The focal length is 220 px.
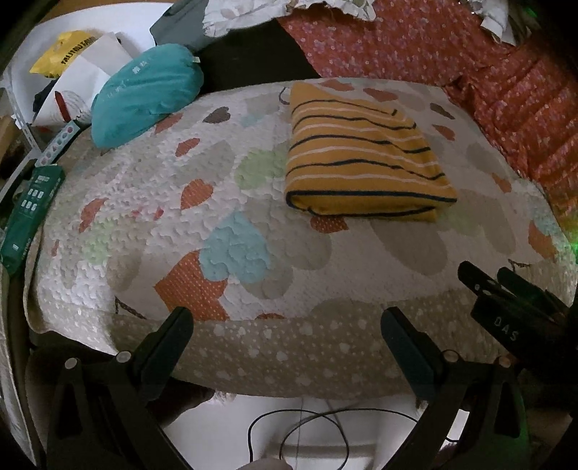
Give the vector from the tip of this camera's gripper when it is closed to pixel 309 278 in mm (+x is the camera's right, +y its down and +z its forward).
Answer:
(23, 1, 89)

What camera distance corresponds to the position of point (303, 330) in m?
0.201

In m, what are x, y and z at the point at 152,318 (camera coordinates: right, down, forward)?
(-0.164, 0.092, 0.225)

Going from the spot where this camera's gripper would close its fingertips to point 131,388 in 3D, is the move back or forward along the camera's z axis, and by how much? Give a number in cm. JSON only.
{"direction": "back", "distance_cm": 8.3}

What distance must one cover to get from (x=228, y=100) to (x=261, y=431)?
84.4cm

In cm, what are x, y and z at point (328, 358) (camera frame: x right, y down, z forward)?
(4.0, 11.3, 19.3)

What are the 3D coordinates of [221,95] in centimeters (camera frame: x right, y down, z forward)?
(-18.8, -42.6, 52.5)

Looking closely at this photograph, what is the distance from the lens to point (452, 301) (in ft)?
0.612

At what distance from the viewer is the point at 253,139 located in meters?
0.363

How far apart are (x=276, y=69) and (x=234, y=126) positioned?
1.007ft

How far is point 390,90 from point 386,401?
79.4 centimetres

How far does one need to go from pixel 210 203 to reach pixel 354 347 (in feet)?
0.821

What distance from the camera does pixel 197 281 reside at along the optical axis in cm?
23.4

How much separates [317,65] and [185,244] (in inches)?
24.39

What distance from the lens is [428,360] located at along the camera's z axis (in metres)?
0.061

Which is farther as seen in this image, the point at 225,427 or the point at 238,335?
the point at 225,427

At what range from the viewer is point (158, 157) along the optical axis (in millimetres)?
397

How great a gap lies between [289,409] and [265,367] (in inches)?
11.58

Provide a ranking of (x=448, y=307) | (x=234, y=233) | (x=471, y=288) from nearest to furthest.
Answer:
(x=471, y=288) < (x=448, y=307) < (x=234, y=233)

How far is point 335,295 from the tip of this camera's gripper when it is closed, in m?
0.093

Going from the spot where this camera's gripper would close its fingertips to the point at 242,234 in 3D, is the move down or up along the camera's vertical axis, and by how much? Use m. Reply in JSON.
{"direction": "up", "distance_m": 0.044}

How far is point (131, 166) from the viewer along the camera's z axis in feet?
1.305

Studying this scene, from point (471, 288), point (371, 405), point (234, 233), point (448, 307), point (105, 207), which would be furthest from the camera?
point (371, 405)

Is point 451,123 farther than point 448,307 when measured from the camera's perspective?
Yes

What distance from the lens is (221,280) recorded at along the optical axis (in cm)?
23.1

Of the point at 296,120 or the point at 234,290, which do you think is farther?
the point at 296,120

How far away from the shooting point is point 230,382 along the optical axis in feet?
0.689
